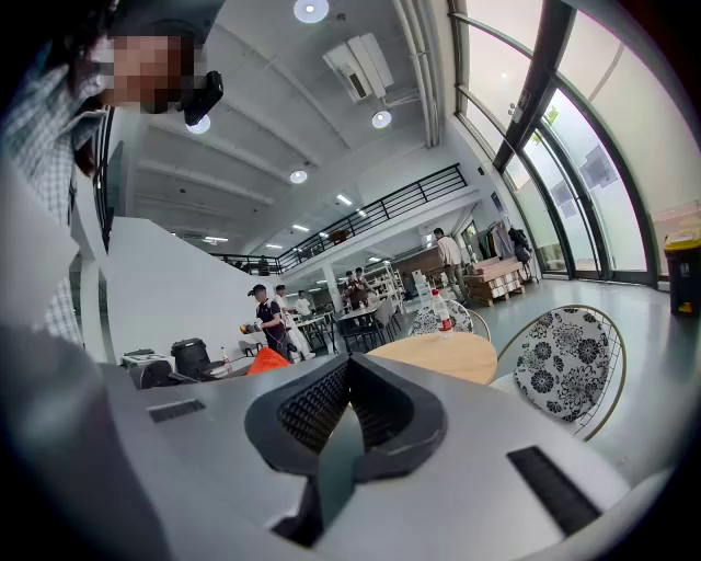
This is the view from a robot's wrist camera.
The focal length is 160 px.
Less than 3.7 meters from the camera: is that where point <308, 242> is? (yes/no) no
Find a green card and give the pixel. I don't see a green card.
Can you see the table? (yes/no) yes
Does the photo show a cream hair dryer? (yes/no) no
